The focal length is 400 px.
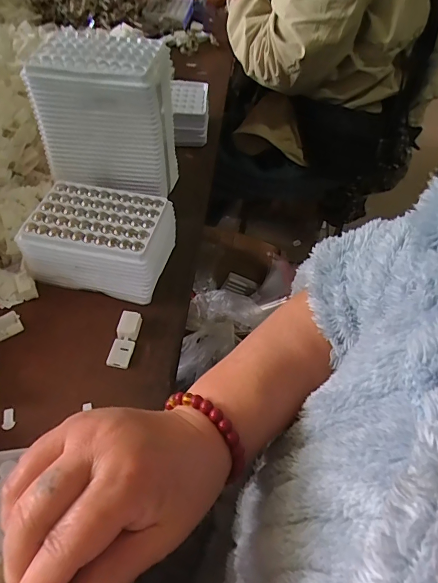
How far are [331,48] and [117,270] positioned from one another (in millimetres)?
622

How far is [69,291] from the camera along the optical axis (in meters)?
0.417

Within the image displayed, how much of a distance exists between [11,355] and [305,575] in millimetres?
300

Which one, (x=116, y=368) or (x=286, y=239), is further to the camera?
(x=286, y=239)

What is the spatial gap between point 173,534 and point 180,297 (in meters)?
0.251

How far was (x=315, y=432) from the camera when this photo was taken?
237mm

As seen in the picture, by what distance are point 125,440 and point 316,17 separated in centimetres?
75.9

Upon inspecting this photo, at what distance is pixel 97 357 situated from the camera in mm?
368

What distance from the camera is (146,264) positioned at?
36.8 cm

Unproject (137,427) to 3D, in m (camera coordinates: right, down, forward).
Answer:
(-0.041, 0.067, 0.198)

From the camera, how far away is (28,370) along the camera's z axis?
357mm

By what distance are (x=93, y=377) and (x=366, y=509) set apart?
0.832ft

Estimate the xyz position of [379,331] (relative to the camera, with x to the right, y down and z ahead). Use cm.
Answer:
(8.7, 2.2, 21.5)

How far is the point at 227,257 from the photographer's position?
3.785 ft

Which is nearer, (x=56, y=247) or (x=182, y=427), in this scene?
(x=182, y=427)

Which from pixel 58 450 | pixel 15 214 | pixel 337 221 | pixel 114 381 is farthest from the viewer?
pixel 337 221

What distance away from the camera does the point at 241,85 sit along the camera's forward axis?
1037 millimetres

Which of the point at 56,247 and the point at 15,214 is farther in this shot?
the point at 15,214

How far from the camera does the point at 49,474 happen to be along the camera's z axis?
175mm

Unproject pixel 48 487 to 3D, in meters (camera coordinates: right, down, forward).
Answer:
(-0.073, 0.084, 0.171)

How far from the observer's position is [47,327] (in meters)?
0.388

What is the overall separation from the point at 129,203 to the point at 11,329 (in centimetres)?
16.6

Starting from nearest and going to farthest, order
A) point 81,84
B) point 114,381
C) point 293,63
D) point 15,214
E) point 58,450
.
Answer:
point 58,450, point 114,381, point 81,84, point 15,214, point 293,63
